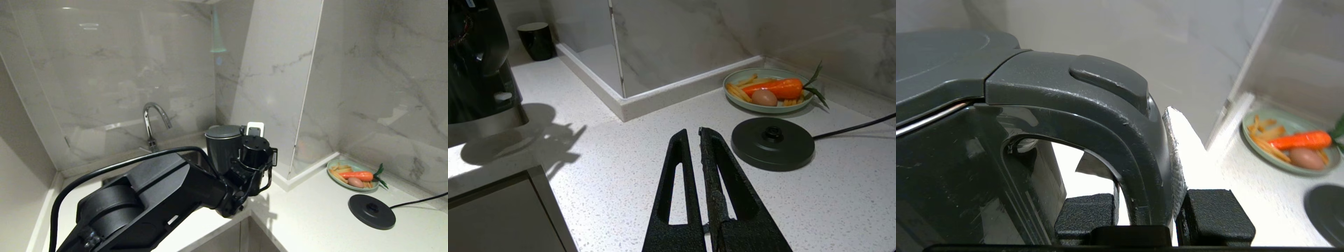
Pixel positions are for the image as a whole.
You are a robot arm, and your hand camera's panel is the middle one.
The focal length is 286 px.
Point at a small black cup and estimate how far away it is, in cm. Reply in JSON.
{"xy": [535, 40], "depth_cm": 85.7}
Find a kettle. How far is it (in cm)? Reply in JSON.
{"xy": [480, 82], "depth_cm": 45.0}
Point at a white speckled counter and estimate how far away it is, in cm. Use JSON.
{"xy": [612, 171], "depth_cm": 47.7}
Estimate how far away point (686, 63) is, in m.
0.626
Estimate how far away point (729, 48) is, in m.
0.677
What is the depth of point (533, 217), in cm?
63.3
